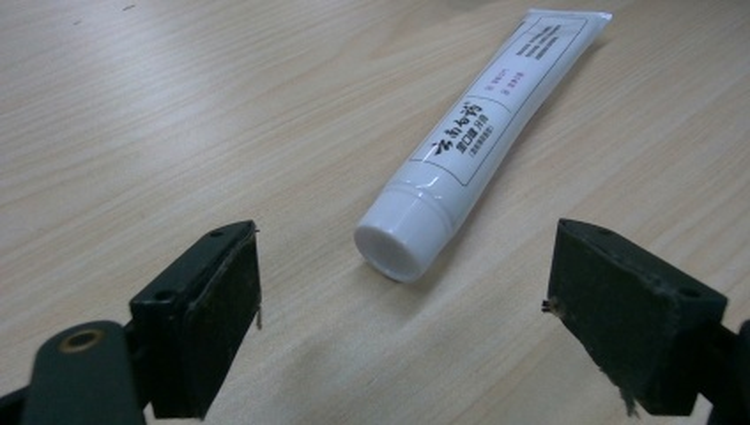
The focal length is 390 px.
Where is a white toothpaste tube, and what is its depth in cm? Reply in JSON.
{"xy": [418, 213], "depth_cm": 12.2}
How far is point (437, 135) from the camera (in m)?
0.142
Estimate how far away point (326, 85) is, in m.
0.203
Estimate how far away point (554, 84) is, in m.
0.177
